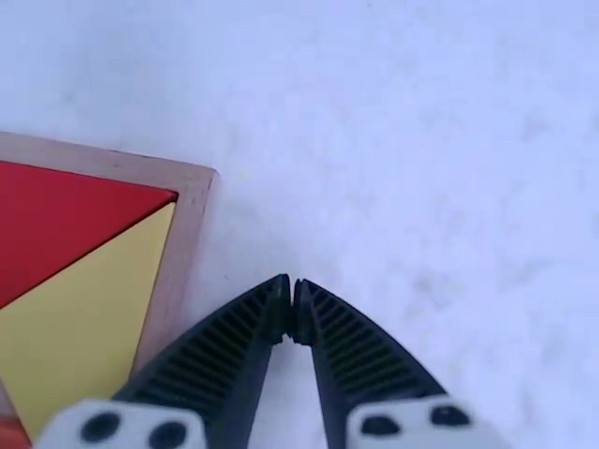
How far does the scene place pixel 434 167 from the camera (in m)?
0.144

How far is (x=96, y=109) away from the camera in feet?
0.481

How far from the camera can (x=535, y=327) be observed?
0.134m

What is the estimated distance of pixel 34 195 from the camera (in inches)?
5.25

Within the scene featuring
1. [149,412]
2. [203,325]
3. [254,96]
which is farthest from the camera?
[254,96]

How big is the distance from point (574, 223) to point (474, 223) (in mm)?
33

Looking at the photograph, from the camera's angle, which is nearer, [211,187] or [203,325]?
[203,325]

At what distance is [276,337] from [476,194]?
0.082 m

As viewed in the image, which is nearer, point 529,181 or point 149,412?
point 149,412

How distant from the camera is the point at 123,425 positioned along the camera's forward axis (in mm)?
75

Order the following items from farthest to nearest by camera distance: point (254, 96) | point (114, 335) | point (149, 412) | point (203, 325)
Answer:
point (254, 96), point (114, 335), point (203, 325), point (149, 412)

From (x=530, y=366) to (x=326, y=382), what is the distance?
7.8cm

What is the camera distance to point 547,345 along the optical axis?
13.3 cm

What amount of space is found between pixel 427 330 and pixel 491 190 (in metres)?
0.052

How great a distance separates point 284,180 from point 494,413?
0.324 feet

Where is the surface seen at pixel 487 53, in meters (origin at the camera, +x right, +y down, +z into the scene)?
(0.064, -0.061, 0.152)

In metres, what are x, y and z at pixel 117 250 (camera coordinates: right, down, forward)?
(-0.059, 0.008, 0.131)

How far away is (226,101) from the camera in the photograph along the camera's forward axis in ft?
0.485

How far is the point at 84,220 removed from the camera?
13.2 cm

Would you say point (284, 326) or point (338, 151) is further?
point (338, 151)

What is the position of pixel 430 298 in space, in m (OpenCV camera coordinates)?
(0.040, 0.024, 0.136)

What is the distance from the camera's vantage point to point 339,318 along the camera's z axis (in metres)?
0.107

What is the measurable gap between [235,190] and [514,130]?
0.322 ft
